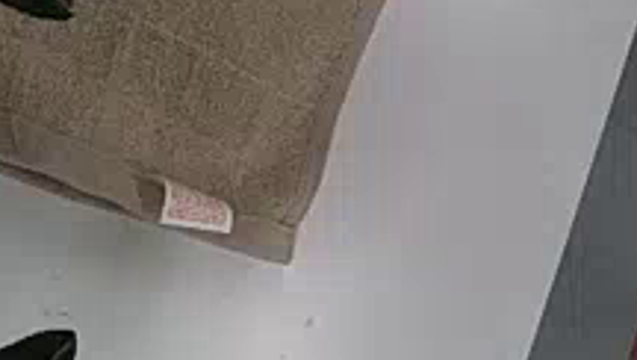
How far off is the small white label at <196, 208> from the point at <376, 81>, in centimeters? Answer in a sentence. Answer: The distance of the point at <376, 81> from the small white label at <196, 208> is about 11.5 centimeters.
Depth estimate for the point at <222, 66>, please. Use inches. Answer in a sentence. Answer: From where the picture was taken, the point at <222, 66> is about 9.7 inches away.
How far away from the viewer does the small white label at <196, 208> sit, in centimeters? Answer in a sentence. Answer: From the lens, the small white label at <196, 208> is about 23.3 centimeters away.
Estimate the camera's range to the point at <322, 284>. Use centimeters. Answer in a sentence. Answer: Looking through the camera, the point at <322, 284> is about 30.3 centimeters away.
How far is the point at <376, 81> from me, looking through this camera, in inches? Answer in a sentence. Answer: The camera is separated from the point at <376, 81> by 11.9 inches.
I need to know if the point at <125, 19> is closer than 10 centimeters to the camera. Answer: No
